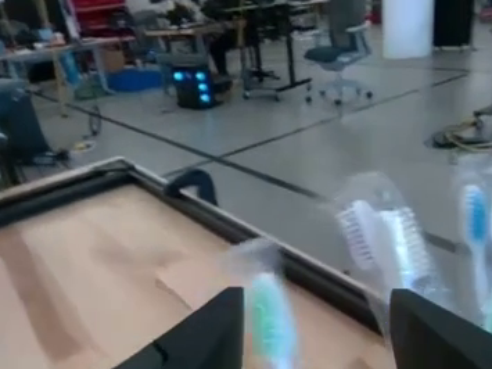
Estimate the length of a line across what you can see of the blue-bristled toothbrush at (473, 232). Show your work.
Actual span ≈ 5.8 cm
Opposite edges: (473, 185), (475, 302)
Span in pixels = √((475 - 473)² + (302 - 185)²) = 117 px
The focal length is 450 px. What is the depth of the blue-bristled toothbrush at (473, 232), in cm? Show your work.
Depth = focal length · actual span / span in pixels = 450 · 5.8 / 117 = 22.3 cm
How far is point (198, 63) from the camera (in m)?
4.710
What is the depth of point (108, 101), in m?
5.602
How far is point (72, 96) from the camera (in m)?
5.708
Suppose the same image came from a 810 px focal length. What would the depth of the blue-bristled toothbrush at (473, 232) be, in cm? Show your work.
Depth = focal length · actual span / span in pixels = 810 · 5.8 / 117 = 40.2 cm
